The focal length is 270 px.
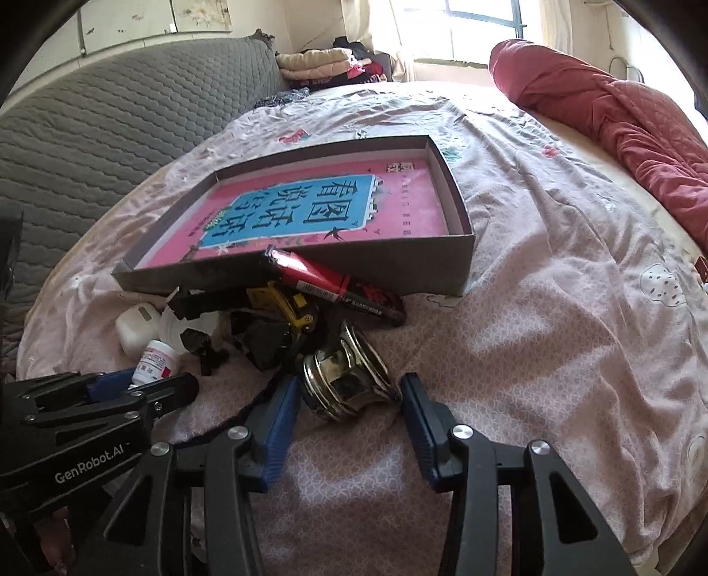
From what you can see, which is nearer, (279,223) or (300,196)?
(279,223)

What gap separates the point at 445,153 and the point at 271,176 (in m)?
0.24

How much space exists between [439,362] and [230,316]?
0.424 ft

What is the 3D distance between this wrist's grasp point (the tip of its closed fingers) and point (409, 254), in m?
0.07

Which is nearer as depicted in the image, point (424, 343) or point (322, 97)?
point (424, 343)

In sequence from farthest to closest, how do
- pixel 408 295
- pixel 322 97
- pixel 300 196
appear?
pixel 322 97, pixel 300 196, pixel 408 295

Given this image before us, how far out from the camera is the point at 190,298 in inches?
5.87

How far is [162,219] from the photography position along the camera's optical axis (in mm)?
250

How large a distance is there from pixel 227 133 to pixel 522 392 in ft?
2.79

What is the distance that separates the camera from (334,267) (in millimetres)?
144

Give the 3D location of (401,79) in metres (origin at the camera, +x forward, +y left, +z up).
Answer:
(1.829, -0.465, 2.155)

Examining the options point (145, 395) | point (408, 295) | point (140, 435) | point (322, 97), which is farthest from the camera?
point (322, 97)

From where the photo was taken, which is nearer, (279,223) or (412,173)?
(279,223)

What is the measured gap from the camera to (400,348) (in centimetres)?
13.3

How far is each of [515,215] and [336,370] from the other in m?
0.20

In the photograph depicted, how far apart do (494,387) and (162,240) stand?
1.099ft

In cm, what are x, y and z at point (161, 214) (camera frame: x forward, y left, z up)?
(32.6, 29.3, 14.8)

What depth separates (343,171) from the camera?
0.929 ft

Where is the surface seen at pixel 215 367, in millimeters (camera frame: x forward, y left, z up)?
(146, 81, -35)

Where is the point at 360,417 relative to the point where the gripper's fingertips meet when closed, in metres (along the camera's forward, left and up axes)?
(-0.020, -0.003, -0.009)

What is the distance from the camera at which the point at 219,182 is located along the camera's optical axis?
335 mm

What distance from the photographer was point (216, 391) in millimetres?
134

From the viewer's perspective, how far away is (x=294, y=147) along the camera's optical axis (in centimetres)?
42.4

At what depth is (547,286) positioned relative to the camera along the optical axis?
0.396ft

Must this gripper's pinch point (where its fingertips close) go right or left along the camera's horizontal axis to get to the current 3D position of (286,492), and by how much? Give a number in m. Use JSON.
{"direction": "left", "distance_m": 0.028}

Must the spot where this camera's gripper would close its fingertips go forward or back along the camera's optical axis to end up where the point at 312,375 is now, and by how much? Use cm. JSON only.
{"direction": "back", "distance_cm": 2.1}

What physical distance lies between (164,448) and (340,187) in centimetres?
25.8
